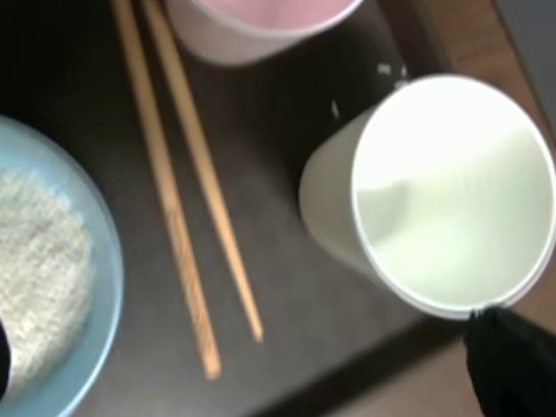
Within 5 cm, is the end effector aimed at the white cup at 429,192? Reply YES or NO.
NO
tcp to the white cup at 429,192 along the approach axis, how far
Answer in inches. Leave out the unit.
5.1
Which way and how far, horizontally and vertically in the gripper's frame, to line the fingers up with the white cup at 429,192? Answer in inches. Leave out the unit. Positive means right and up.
(3.3, -1.9)
